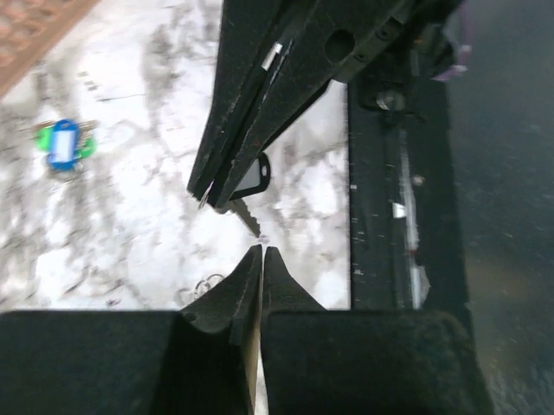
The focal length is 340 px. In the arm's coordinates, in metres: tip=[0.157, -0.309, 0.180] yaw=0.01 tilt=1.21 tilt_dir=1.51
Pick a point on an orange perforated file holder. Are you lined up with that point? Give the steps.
Orange perforated file holder: at (33, 25)
Spot straight below the gripper: (239, 291)
Gap right in the image ≈ -0.198 m
Gap up in the image ≈ 0.228 m
Image right, in the arm's axes = (cos(yaw), sin(yaw)) = (cos(0.01), sin(0.01)) = (1.000, 0.010)
Image up, in the arm's axes = (-sin(yaw), cos(yaw)) = (-0.010, 1.000)
Move = gap right · image right + gap up · image up = -0.198 · (1.000, 0.010) + 0.228 · (-0.010, 1.000) = (-0.200, 0.226) m
New position = tip + move = (0.157, -0.309) + (-0.200, 0.226) = (-0.043, -0.083) m
Length of the move = √((-0.200)² + 0.226²) = 0.302 m
Lined up (within 0.02 m)? 0.302 ≥ 0.02, so no
